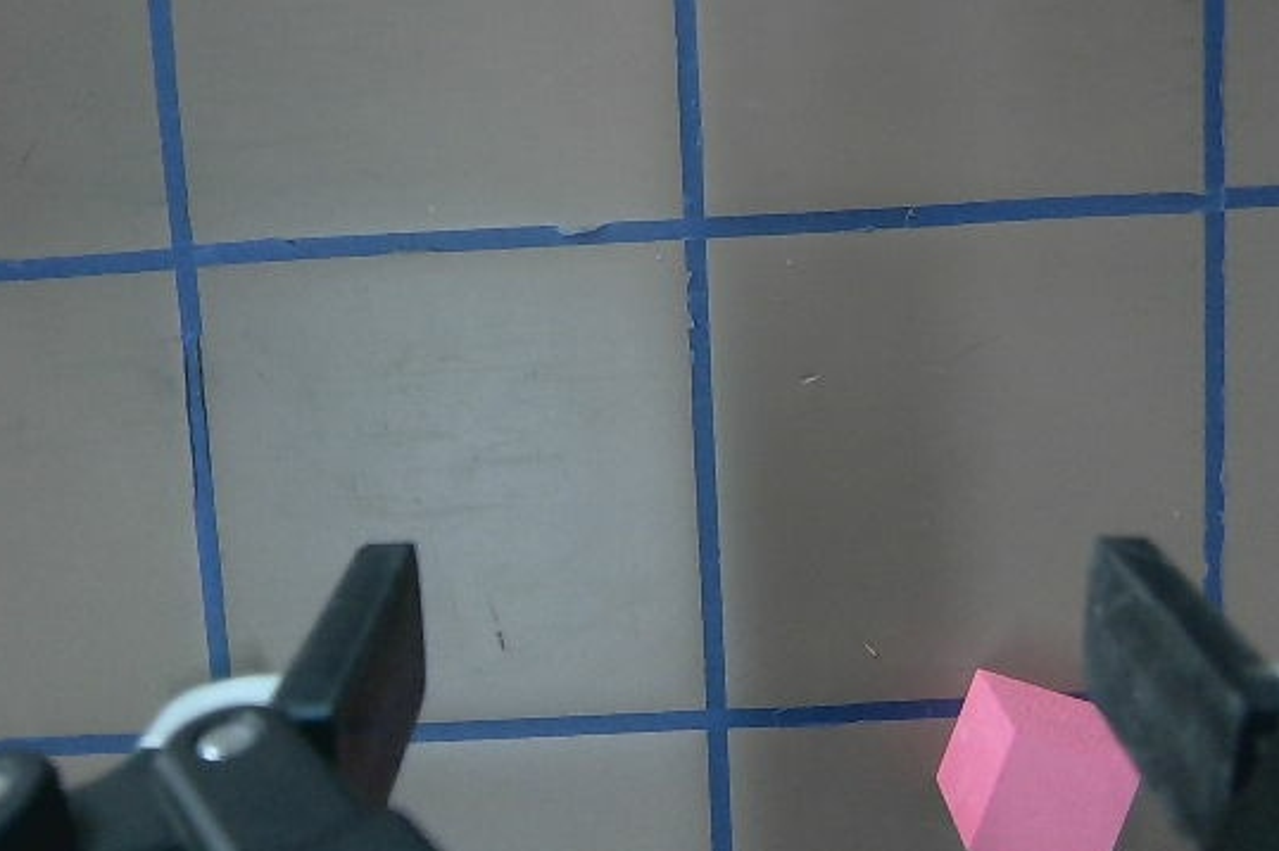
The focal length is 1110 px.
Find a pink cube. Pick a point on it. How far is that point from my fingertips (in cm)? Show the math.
Where the fingertips would meet: at (752, 563), depth ~ 15.9 cm
Pink cube: at (1037, 773), depth ~ 46.0 cm
Forward = object depth - fingertip depth = 46.0 - 15.9 = 30.1 cm
Right of the fingertips ~ 14.0 cm
Down from the fingertips ~ 16.1 cm
Straight-line distance = sqrt(forward**2 + right**2 + down**2) = sqrt(30.1**2 + 14.0**2 + 16.1**2) = 36.9 cm
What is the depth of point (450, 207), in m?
0.510
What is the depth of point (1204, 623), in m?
0.118
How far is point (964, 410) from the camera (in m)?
0.517
